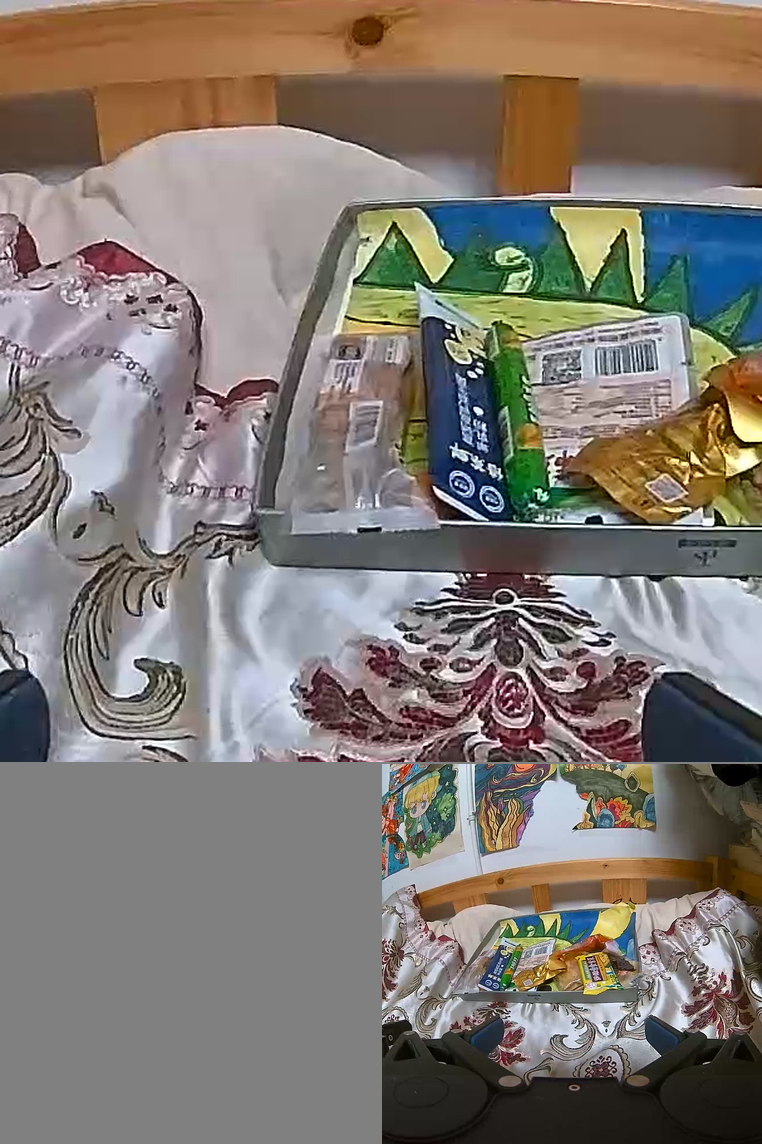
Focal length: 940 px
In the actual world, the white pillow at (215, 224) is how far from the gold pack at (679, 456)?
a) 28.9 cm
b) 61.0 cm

a

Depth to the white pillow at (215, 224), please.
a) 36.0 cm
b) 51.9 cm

b

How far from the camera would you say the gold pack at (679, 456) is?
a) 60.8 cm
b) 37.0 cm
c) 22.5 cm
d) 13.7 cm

b

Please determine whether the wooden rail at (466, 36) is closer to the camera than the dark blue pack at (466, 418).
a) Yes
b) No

b

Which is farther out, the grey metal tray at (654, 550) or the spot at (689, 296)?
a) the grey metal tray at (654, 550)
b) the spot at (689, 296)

b

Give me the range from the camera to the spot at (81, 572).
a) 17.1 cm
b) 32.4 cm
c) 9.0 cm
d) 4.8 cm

b

